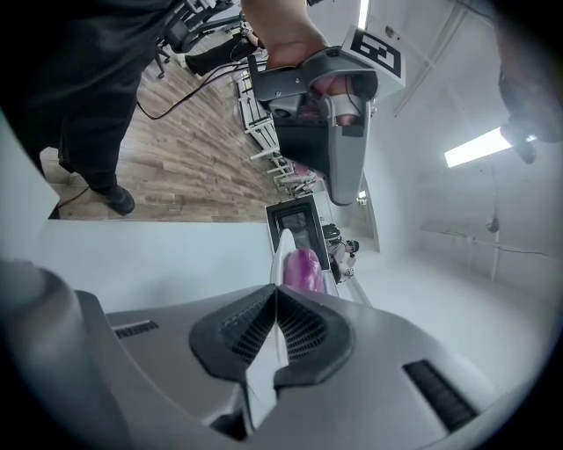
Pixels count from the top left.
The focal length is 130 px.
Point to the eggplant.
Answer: (304, 267)
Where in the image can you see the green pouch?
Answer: not in this picture
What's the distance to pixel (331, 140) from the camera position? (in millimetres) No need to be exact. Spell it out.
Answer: one hundred eight millimetres
